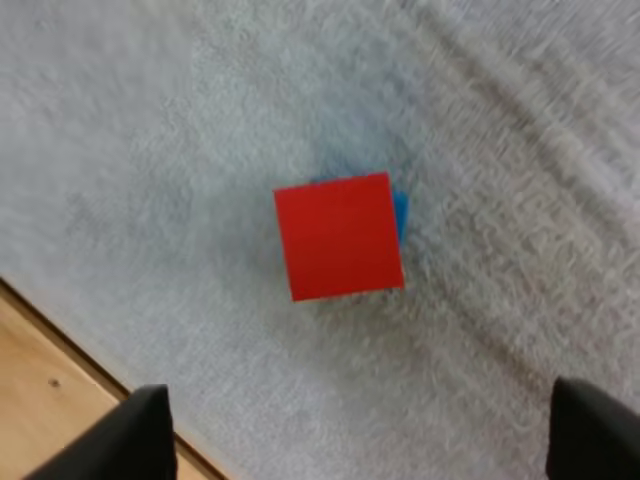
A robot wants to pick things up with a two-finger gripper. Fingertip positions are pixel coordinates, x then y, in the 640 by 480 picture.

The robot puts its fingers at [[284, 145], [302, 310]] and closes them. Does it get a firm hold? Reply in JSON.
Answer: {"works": true}

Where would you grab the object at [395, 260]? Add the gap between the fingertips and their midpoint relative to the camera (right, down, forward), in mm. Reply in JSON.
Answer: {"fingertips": [[261, 236], [418, 213]], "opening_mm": 64, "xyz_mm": [5, -10, 244]}

